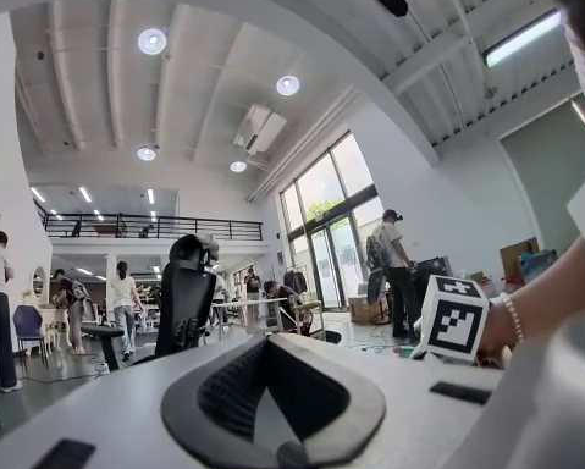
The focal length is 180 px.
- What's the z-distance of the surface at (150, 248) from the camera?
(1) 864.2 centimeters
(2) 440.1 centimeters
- (2)
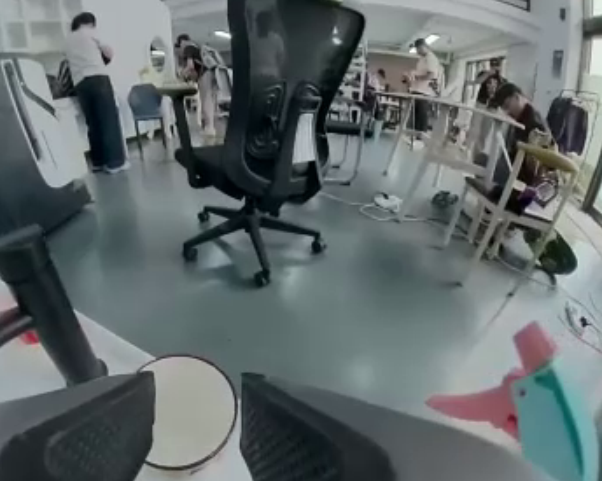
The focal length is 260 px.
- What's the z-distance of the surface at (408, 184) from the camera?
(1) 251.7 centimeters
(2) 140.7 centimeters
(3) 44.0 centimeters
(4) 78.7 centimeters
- (1)
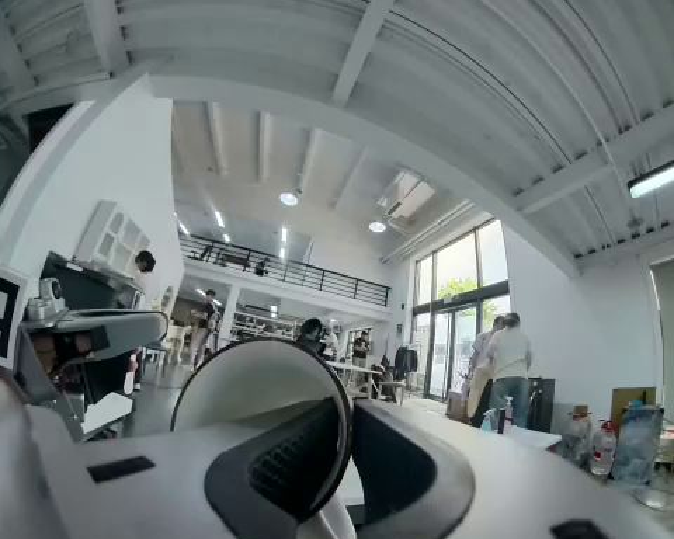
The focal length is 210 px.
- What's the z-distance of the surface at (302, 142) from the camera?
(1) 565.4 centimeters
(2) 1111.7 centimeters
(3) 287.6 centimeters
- (1)
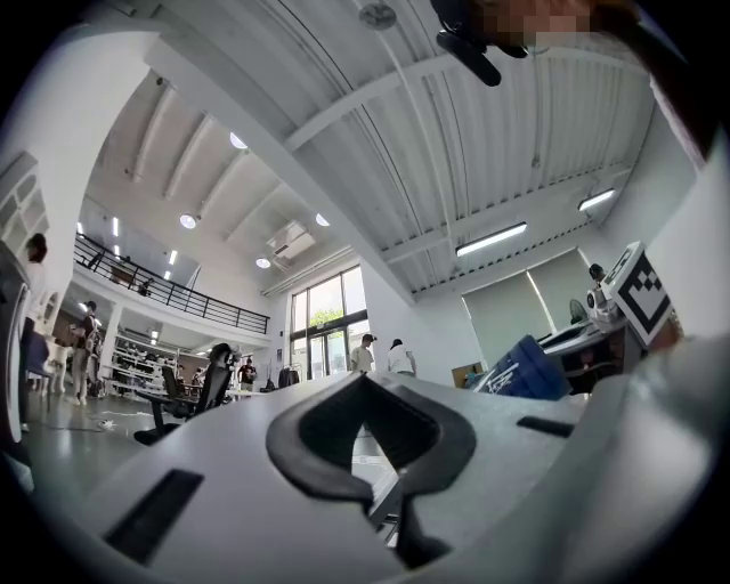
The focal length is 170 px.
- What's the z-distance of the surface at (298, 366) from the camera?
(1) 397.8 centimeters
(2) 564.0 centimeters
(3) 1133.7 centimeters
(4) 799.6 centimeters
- (2)
